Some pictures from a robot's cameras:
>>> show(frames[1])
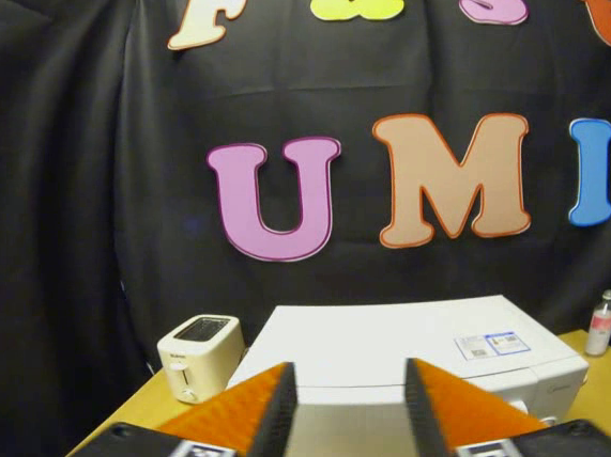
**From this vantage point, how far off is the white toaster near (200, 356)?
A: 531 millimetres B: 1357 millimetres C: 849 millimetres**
A: 531 millimetres

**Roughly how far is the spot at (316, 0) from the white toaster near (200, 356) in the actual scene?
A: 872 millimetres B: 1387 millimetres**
A: 872 millimetres

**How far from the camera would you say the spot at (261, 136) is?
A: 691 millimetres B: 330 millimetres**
A: 691 millimetres

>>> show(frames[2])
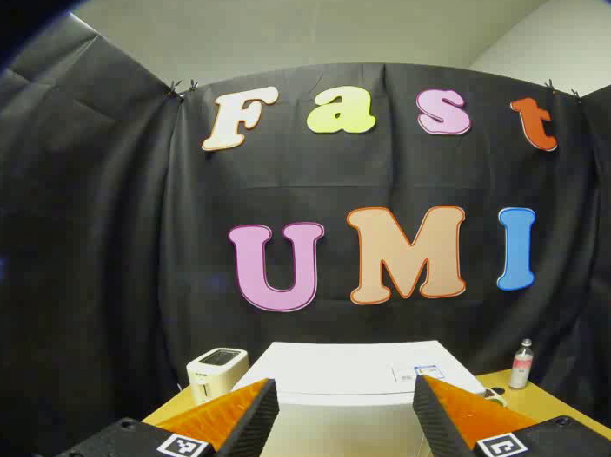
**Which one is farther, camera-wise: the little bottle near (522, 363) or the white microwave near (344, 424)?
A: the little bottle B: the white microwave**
A: the little bottle

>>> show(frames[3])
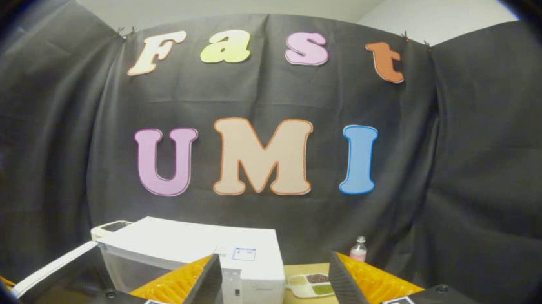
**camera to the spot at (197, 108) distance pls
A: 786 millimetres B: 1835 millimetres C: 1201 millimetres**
A: 786 millimetres

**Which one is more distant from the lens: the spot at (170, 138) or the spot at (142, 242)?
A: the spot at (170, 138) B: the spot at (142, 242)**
A: the spot at (170, 138)

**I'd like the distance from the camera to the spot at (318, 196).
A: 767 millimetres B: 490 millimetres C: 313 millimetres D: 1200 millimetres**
A: 767 millimetres

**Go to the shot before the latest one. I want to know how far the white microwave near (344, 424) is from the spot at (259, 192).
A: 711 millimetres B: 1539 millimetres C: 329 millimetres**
A: 711 millimetres

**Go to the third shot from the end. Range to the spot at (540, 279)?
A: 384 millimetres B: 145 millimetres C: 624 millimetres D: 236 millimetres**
C: 624 millimetres

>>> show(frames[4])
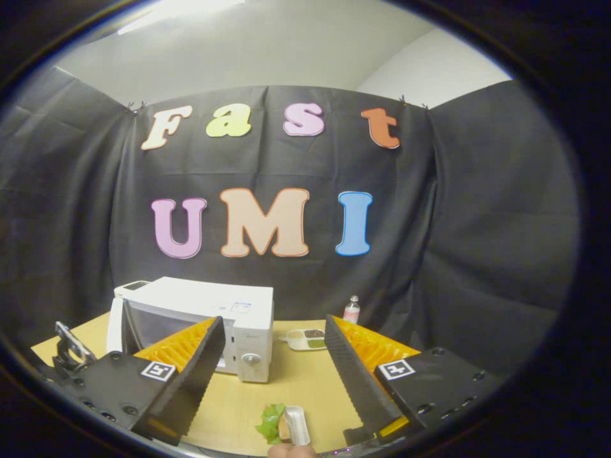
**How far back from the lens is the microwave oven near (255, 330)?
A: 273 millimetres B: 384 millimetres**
B: 384 millimetres

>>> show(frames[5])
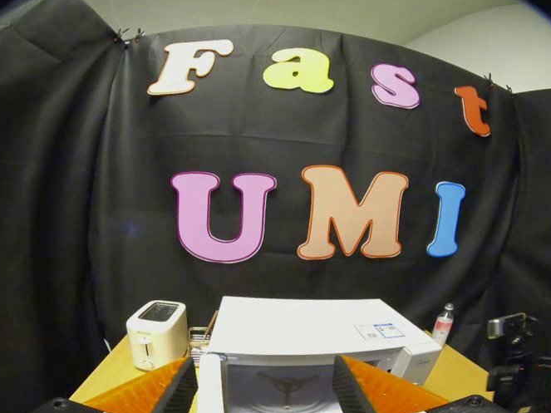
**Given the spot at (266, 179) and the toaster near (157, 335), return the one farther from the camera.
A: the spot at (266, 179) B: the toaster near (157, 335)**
A: the spot at (266, 179)

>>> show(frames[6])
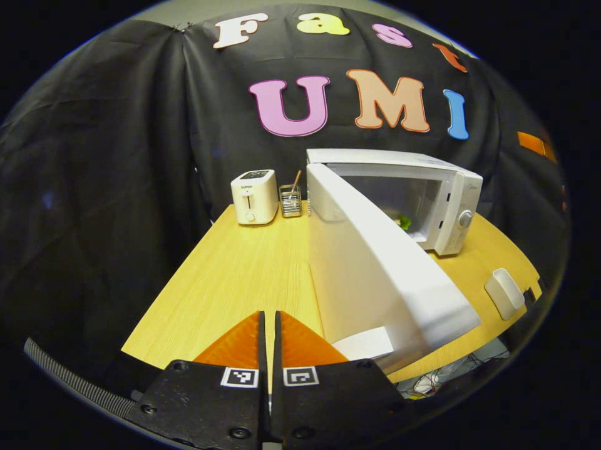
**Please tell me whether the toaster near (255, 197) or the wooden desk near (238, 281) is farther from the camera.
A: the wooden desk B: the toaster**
B: the toaster

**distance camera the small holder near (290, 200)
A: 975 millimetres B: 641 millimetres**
B: 641 millimetres

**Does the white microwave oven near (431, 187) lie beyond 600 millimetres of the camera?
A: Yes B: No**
B: No

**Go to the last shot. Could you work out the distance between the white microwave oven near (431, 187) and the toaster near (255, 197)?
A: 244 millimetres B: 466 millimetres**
B: 466 millimetres

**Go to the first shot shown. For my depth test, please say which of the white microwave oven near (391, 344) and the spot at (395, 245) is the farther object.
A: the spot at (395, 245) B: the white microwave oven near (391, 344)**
A: the spot at (395, 245)

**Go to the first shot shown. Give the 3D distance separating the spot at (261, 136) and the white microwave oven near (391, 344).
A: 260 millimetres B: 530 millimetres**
B: 530 millimetres

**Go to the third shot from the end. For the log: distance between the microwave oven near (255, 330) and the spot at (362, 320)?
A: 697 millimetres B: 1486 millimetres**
A: 697 millimetres

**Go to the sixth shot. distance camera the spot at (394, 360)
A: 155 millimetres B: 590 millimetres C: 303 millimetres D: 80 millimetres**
D: 80 millimetres

